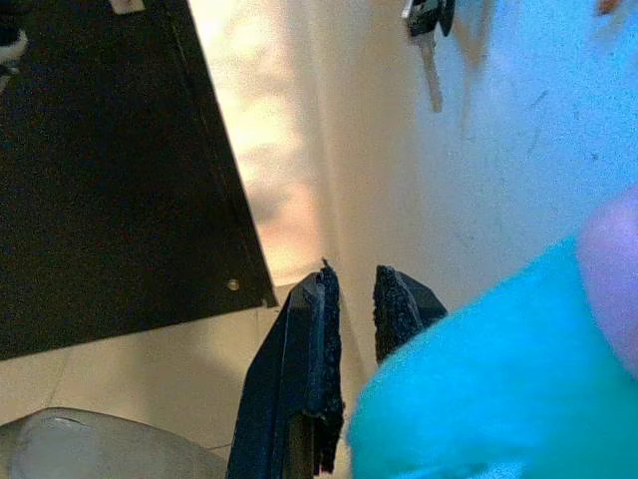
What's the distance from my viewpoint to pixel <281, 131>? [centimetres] 80.7 centimetres
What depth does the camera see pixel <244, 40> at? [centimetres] 70.4 centimetres
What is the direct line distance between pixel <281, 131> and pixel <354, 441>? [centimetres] 78.2 centimetres
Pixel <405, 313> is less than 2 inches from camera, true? no
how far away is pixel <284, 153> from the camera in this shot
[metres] 0.834 metres
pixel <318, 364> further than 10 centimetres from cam no
